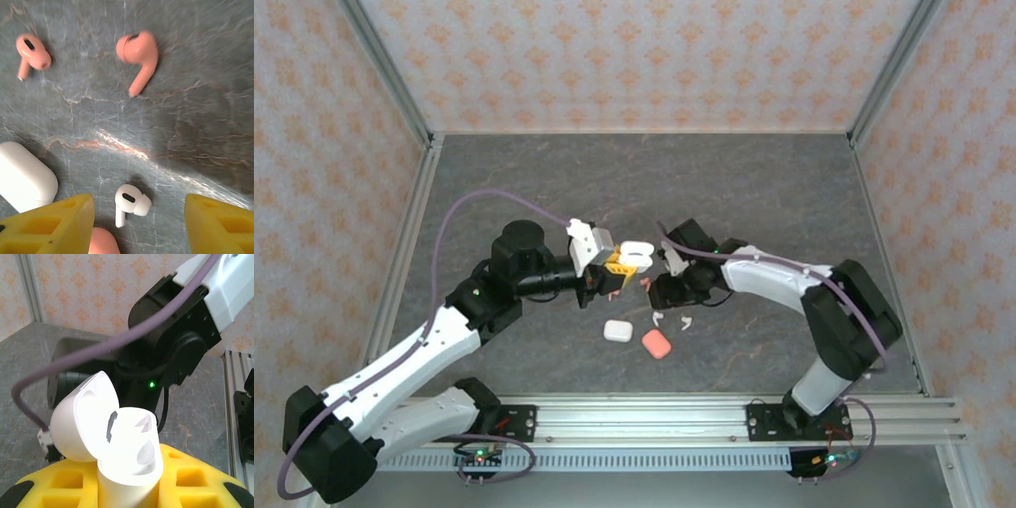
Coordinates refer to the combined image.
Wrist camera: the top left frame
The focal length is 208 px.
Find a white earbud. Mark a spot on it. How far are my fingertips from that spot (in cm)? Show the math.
Where the fingertips would meet: pixel (139, 203), depth ≈ 9.3 cm
White earbud: pixel (131, 204), depth ≈ 11.8 cm
Forward = object depth - fingertip depth = 11.8 - 9.3 = 2.5 cm
Right of the fingertips ≈ -0.4 cm
Down from the fingertips ≈ 1.0 cm
Distance = sqrt(forward^2 + right^2 + down^2) = sqrt(2.5^2 + (-0.4)^2 + 1.0^2) = 2.7 cm
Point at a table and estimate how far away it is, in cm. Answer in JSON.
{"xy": [221, 132], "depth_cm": 10.2}
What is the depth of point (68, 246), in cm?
6.3
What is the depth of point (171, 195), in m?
0.120
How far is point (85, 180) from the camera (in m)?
0.145
